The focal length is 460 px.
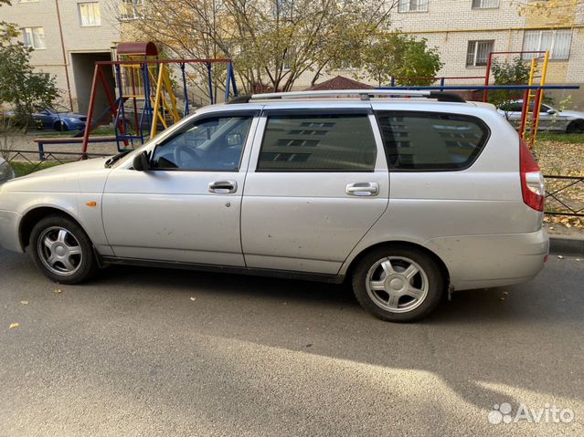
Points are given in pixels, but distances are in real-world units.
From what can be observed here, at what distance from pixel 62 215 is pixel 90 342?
1.41 m

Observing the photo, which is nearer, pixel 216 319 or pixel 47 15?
pixel 216 319

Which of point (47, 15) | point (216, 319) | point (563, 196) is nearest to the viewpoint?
point (216, 319)

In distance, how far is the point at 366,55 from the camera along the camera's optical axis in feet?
34.5

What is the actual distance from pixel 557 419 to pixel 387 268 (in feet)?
4.67

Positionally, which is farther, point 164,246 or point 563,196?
point 563,196

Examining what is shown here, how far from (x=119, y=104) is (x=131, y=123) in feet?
33.7

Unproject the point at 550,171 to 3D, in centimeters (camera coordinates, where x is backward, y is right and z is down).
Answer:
(-910, 515, -95)

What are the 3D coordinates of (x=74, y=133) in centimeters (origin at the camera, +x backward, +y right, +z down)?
(-2038, -970, -379)

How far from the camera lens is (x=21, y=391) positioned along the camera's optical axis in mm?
2808

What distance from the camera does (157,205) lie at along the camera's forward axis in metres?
3.83

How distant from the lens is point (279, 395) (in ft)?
9.12

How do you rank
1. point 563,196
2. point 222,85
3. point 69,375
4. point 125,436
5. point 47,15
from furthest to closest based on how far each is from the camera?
point 47,15 → point 222,85 → point 563,196 → point 69,375 → point 125,436

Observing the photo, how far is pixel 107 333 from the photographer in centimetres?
349

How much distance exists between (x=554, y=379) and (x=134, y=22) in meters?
14.0

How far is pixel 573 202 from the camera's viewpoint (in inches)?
261

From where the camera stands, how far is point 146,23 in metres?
11.7

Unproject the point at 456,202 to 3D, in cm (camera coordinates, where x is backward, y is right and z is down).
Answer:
(-328, 118, -12)

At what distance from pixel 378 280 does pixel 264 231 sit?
0.98 m

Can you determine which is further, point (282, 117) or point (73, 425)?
point (282, 117)

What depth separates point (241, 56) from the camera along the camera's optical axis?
10282 mm

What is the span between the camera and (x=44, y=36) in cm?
3009

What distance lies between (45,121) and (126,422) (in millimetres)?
23046
